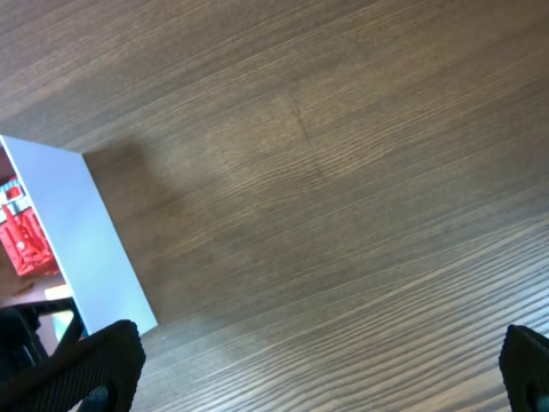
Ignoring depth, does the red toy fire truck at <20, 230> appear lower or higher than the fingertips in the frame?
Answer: higher
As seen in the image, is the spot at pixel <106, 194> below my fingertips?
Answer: no
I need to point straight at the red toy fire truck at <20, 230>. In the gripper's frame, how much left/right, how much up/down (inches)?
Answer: 9.8 in left / 2.9 in down
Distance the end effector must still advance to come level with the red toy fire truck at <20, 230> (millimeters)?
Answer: 193 mm
